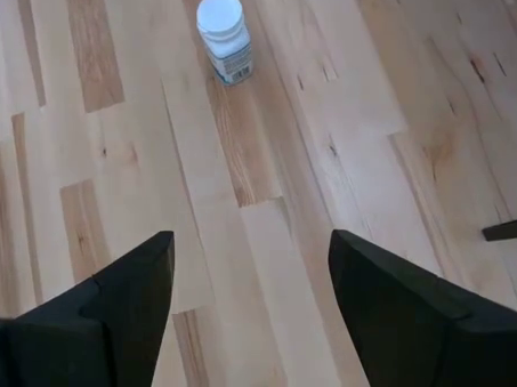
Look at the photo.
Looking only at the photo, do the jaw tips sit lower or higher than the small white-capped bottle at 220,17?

Lower.

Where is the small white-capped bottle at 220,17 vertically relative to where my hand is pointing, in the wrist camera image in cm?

Up 7.9 cm.

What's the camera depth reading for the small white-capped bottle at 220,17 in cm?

31.5 cm.

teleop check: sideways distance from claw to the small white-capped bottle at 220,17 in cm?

Left 0.8 cm.

